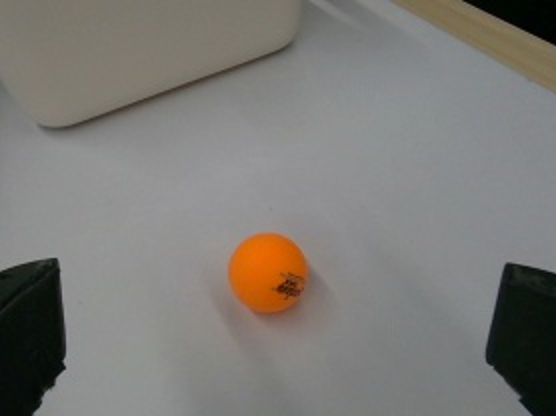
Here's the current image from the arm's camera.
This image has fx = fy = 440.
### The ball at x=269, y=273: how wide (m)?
Just about 0.039 m.

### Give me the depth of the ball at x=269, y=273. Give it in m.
That's 0.206 m.

